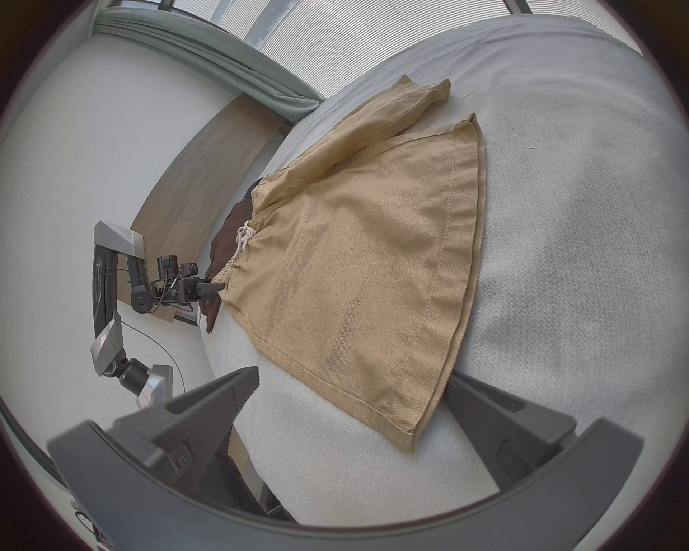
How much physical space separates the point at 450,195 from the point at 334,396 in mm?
161

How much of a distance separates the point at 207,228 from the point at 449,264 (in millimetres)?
1094

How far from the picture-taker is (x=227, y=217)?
1.933ft

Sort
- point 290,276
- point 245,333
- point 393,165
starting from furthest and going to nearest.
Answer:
point 245,333 → point 290,276 → point 393,165

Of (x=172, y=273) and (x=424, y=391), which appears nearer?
(x=424, y=391)

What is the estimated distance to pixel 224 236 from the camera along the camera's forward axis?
51.1 centimetres

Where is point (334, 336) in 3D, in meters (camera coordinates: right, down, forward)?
(-0.006, 0.044, 0.133)

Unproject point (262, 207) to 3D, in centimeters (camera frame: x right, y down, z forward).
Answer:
(-16.2, -13.9, 34.6)

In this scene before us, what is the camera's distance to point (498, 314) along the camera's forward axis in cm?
7.0

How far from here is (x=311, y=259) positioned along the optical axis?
190 mm

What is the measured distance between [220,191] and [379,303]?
44.79 inches

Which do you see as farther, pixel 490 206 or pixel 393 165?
pixel 393 165

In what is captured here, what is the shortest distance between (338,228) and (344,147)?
12.3 centimetres

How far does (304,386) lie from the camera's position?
13.6cm

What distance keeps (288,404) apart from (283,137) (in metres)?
1.52

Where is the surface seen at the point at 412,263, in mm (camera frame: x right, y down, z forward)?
(45, -8, 116)

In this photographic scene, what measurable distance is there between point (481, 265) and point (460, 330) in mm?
36

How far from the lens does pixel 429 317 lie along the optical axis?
95 mm

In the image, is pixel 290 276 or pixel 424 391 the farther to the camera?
pixel 290 276

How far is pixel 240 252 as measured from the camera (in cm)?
36.6

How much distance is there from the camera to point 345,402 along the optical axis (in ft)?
0.35

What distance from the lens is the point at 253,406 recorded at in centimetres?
17.5

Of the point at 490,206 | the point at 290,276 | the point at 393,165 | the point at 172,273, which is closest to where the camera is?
the point at 490,206
